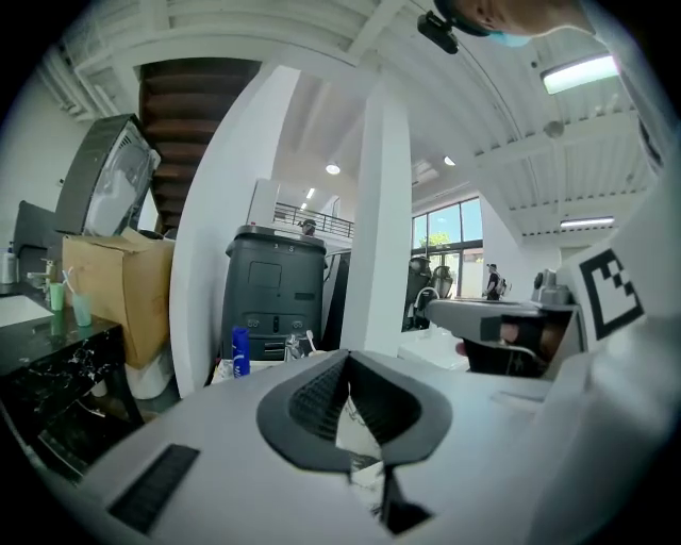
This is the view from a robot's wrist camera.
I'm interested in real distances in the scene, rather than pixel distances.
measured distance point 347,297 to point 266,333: 0.47 meters
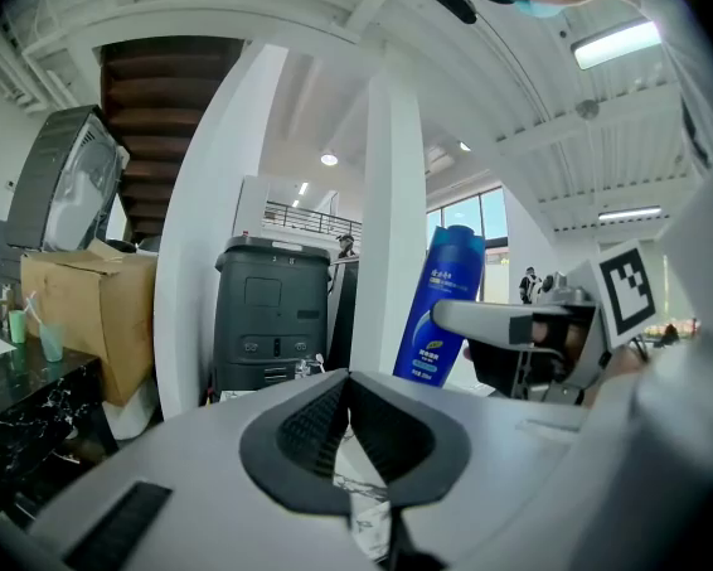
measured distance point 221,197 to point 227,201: 0.22 meters
